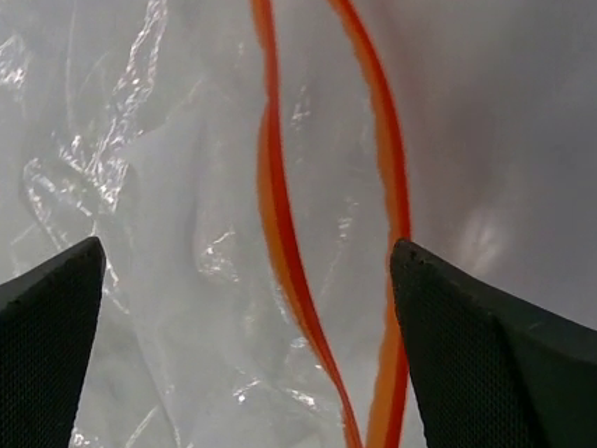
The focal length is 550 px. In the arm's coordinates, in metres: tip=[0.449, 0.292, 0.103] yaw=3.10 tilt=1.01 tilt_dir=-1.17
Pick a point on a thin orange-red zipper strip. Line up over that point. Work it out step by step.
Thin orange-red zipper strip: pixel (389, 396)
Where the gripper would land: (353, 230)
Offset right in the picture ≈ 0.017 m
Offset up in the picture ≈ -0.058 m
Picture right, in the arm's axes = (cos(yaw), sin(yaw)) = (cos(3.10), sin(3.10)) = (-0.999, 0.042)
Picture up, in the arm's axes = (-sin(yaw), cos(yaw)) = (-0.042, -0.999)
Move = offset right × picture right + offset up × picture up = 0.017 × (-0.999, 0.042) + (-0.058) × (-0.042, -0.999) = (-0.015, 0.059) m
Target = tip + move = (0.449, 0.292) + (-0.015, 0.059) = (0.434, 0.351) m
Length of the move = √((-0.015)² + 0.059²) = 0.061 m
Lined up to begin with (within 0.02 m)? 0.061 ≥ 0.02, so no
